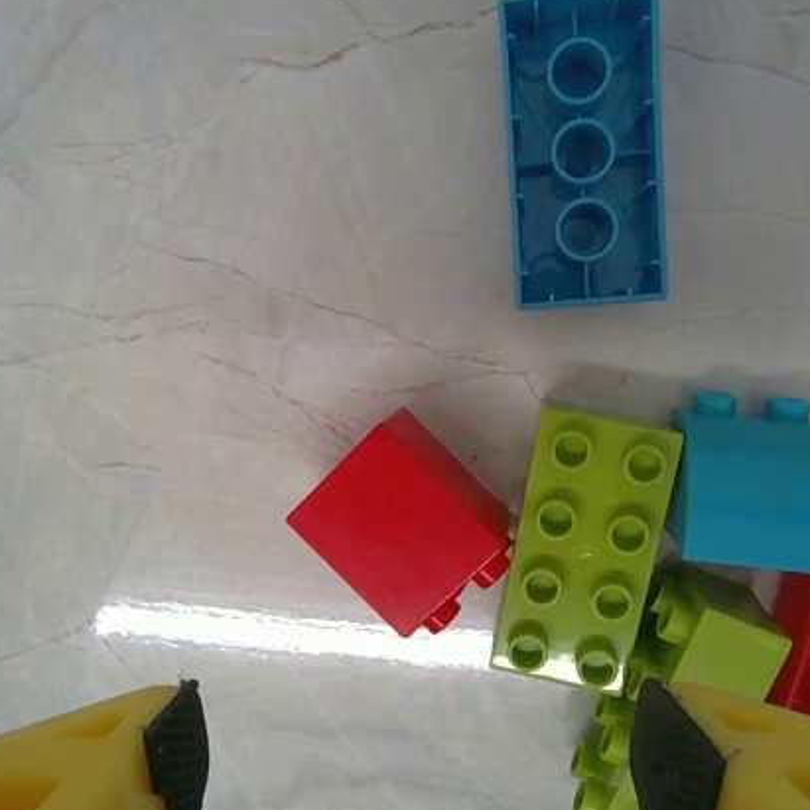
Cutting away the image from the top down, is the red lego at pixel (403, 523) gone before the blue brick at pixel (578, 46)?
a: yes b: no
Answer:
b
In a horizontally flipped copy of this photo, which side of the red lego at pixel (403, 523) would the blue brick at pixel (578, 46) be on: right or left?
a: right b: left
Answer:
b
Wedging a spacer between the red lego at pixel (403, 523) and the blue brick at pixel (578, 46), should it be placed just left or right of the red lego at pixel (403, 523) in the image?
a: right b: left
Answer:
a
